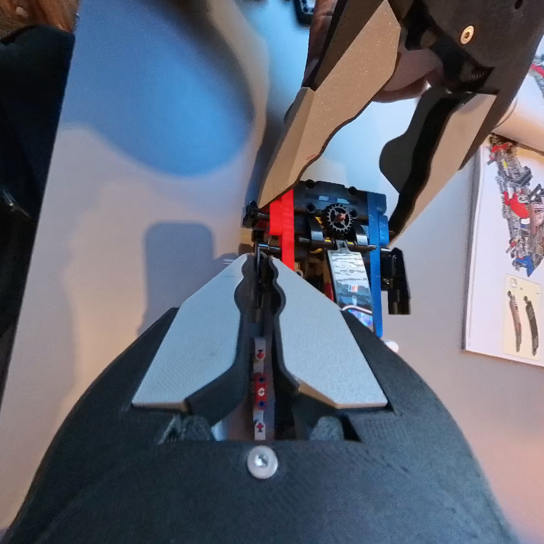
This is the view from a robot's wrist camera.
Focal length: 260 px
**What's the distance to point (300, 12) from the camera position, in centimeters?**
~24.4 centimeters

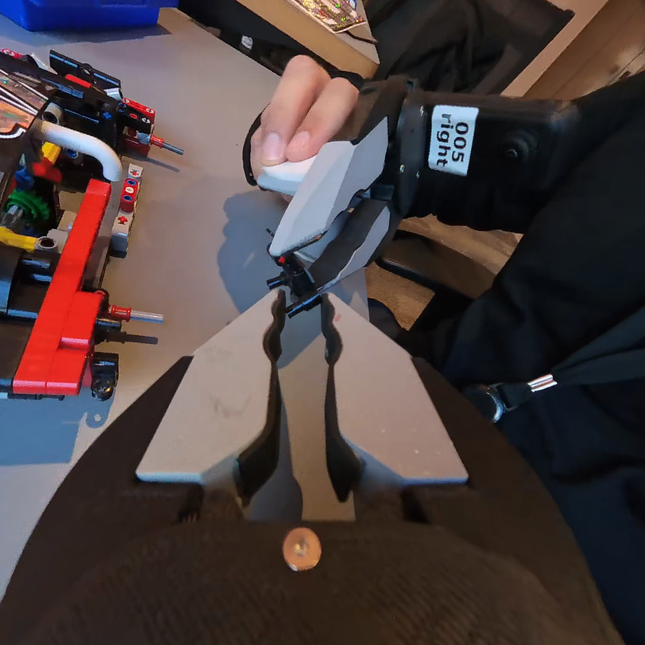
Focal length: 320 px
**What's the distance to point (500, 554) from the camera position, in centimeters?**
~5.4 centimeters

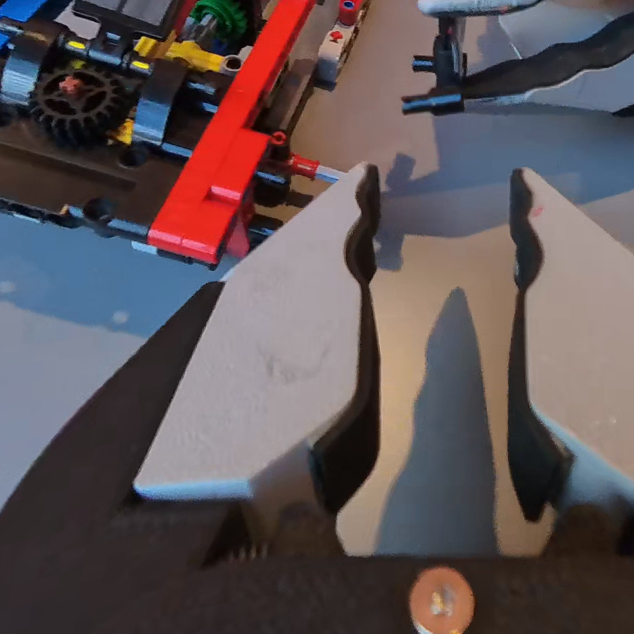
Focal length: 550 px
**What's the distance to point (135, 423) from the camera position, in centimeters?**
~8.1 centimeters

